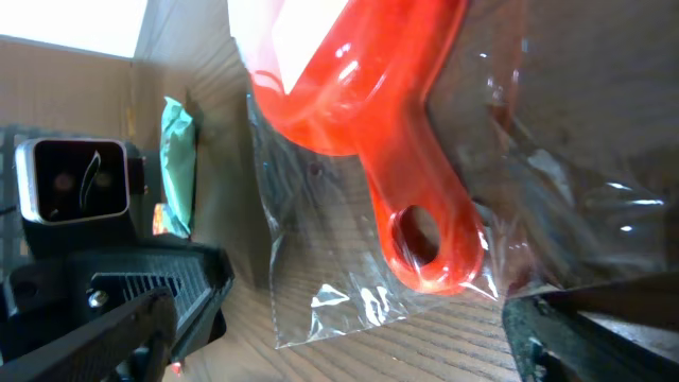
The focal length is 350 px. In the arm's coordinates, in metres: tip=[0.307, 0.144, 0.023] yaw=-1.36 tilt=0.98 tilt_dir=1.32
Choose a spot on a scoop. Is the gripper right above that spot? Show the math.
Scoop: at (345, 56)
Going straight down, the gripper lands at: (421, 290)
Offset right in the picture ≈ -0.027 m
Offset up in the picture ≈ 0.083 m
Picture right, in the arm's axes = (cos(yaw), sin(yaw)) = (cos(-1.36), sin(-1.36)) = (0.209, -0.978)
Picture up, in the arm's axes = (-sin(yaw), cos(yaw)) = (0.978, 0.209)
Move = offset right × picture right + offset up × picture up = -0.027 × (0.209, -0.978) + 0.083 × (0.978, 0.209) = (0.076, 0.044) m
Goal = tip + move = (0.307, 0.144) + (0.076, 0.044) = (0.383, 0.188) m
Length of the move = √(0.076² + 0.044²) = 0.088 m
Lined up (within 0.02 m)? 0.088 ≥ 0.02, so no
